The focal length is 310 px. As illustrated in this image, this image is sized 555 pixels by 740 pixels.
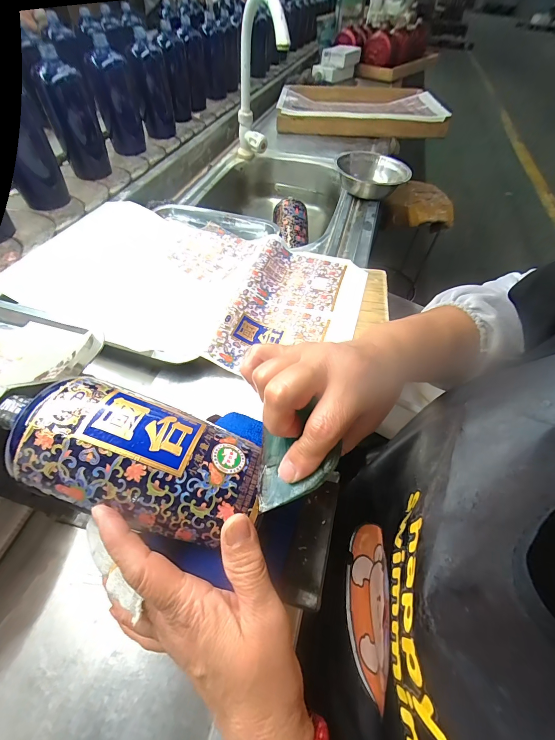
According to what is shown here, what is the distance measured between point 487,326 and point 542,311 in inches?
1.52

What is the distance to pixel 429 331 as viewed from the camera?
0.844 feet

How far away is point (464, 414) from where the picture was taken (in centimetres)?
20.4

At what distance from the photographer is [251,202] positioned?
34.90 inches

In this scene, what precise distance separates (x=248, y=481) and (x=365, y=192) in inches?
26.80

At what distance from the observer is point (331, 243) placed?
571 mm

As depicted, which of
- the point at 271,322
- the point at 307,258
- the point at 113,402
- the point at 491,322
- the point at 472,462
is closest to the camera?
the point at 472,462

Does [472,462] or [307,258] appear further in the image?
[307,258]

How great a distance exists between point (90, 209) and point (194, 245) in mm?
213

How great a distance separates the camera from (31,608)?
0.810 feet

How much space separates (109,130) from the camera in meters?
0.736

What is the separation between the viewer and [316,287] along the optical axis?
48.5cm

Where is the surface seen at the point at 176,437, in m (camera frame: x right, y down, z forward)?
(-0.066, 0.044, 0.200)

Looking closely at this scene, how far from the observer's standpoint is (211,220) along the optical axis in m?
0.596

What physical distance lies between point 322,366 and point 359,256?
16.89 inches

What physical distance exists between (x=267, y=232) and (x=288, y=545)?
1.614 ft

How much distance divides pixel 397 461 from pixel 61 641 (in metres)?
0.297

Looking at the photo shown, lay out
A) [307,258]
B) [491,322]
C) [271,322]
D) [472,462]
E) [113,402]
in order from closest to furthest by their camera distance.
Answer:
1. [472,462]
2. [113,402]
3. [491,322]
4. [271,322]
5. [307,258]

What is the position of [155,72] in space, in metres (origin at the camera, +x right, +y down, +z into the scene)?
(-0.300, -0.731, 0.760)

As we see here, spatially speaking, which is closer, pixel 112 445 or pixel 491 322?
pixel 112 445

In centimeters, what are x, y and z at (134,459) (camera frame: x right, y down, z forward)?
(-8.6, 5.4, 18.6)

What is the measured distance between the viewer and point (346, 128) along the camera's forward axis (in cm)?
96.9

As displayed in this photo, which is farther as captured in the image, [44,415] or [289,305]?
[289,305]
